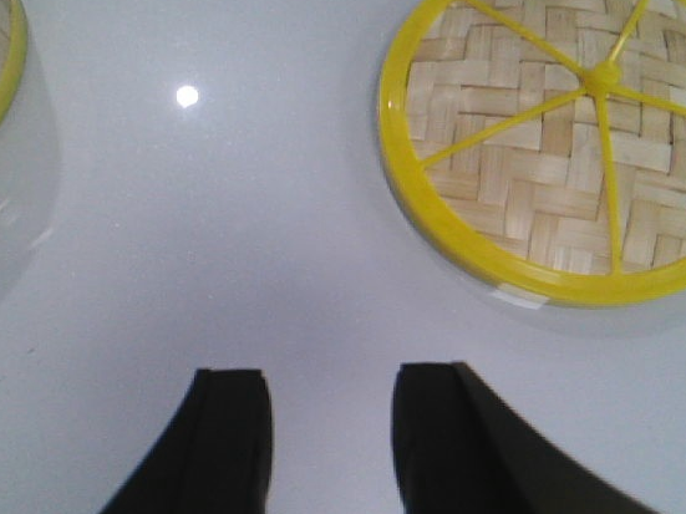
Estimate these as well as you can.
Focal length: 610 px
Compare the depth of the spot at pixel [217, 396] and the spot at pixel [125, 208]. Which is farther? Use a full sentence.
Depth comparison of the spot at pixel [217, 396] and the spot at pixel [125, 208]: the farther is the spot at pixel [125, 208].
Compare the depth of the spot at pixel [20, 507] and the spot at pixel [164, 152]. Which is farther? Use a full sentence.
Depth comparison of the spot at pixel [20, 507] and the spot at pixel [164, 152]: the farther is the spot at pixel [164, 152].
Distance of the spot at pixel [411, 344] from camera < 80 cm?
yes
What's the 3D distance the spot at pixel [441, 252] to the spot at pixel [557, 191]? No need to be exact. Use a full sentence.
The Euclidean distance from the spot at pixel [441, 252] to the spot at pixel [557, 191] measures 7 cm.
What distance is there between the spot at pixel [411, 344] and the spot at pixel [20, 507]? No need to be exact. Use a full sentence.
The spot at pixel [411, 344] and the spot at pixel [20, 507] sit about 21 cm from each other.
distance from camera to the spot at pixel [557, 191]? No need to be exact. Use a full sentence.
From where the picture was taken, the spot at pixel [557, 191] is about 32 cm away.
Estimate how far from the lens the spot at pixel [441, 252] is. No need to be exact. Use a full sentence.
Looking through the camera, the spot at pixel [441, 252] is about 34 cm away.
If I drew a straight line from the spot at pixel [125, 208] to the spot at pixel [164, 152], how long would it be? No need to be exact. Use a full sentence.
Taking depth into account, the spot at pixel [125, 208] and the spot at pixel [164, 152] are 4 cm apart.
